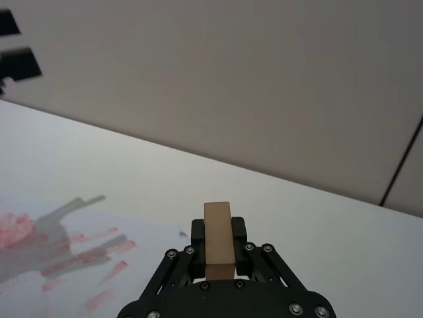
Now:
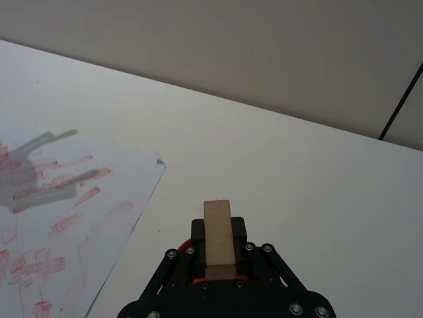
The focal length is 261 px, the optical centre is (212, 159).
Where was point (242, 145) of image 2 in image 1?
[257, 215]
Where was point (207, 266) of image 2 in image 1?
on the gripper
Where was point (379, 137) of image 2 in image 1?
[380, 204]
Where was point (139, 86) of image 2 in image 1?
[157, 158]
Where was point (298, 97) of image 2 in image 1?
[303, 167]
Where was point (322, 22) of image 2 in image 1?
[321, 108]
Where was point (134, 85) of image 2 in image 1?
[152, 157]
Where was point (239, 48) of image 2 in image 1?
[248, 126]
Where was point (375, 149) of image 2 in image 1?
[379, 217]
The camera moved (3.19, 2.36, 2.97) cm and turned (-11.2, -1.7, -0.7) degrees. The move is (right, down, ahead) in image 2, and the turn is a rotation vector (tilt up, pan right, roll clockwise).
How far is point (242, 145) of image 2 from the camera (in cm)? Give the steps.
Same point in image 1: (257, 215)
Lens distortion: small
With the camera's turn undone = (257, 215) rotated by (11.2, 1.7, 0.7) degrees = (264, 164)
Shift in x = 264 - 242 = 22 px
Pixels from centre = 264 - 212 = 52 px
Depth = (focal length × move right - pixels from centre × move ahead) / shift = (261 × 3.19 - 52 × 2.97) / 22 = (832.59 - 154.44) / 22 = 678.15 / 22 = 30.8 cm
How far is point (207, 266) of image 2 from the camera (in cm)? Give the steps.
Same point in image 1: it moves with the camera, so can't triangulate
Depth by eye ≈ 14.3 cm
